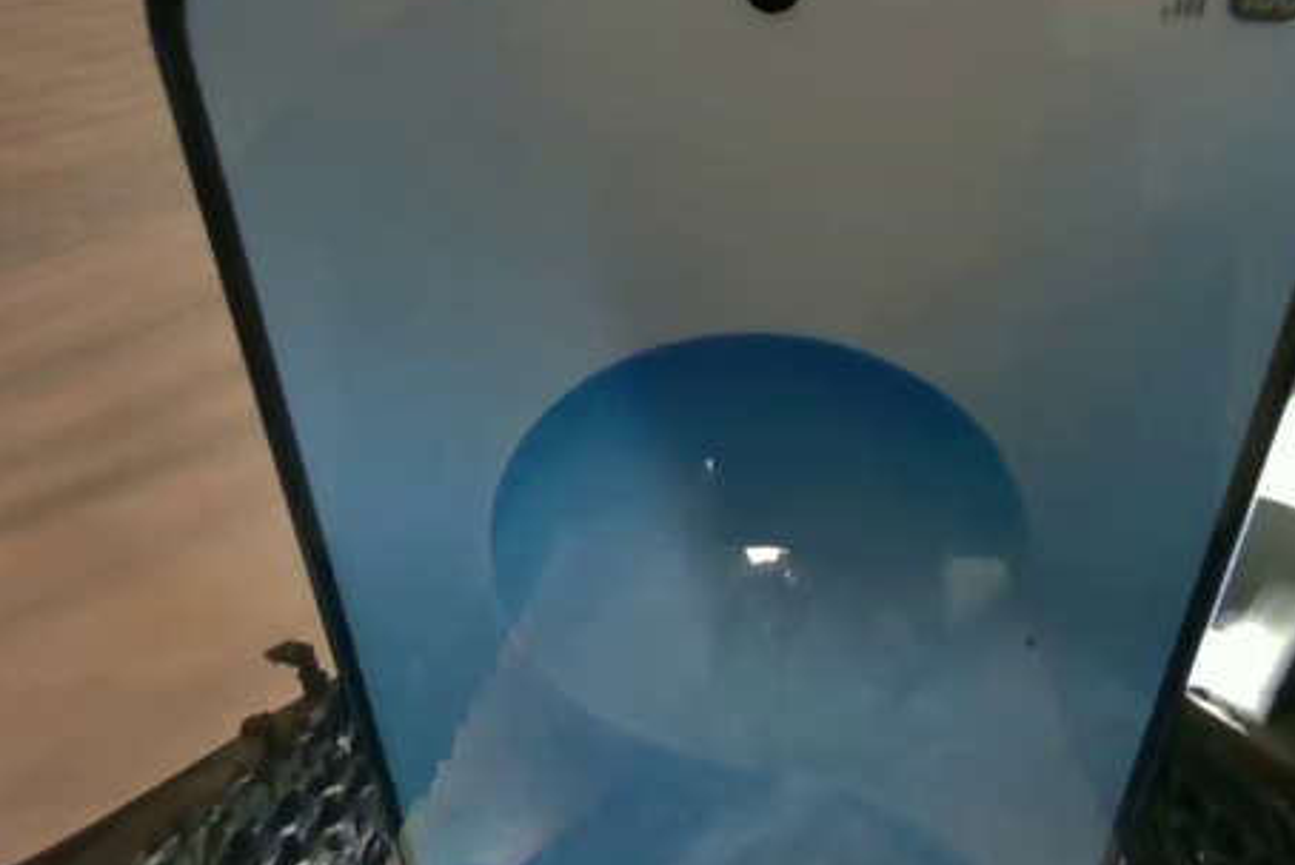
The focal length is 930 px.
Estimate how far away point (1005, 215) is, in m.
0.062
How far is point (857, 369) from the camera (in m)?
0.068
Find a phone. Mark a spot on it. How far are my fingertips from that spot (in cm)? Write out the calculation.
Where the fingertips would meet: at (762, 735), depth ≈ 9.5 cm
Phone: at (780, 215), depth ≈ 6.2 cm
Forward = object depth - fingertip depth = 6.2 - 9.5 = -3.3 cm
Right of the fingertips ≈ 0.2 cm
Down from the fingertips ≈ -4.7 cm
Distance = √(forward² + right² + down²) = √((-3.3)² + 0.2² + (-4.7)²) = 5.7 cm
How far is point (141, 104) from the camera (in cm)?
10.5
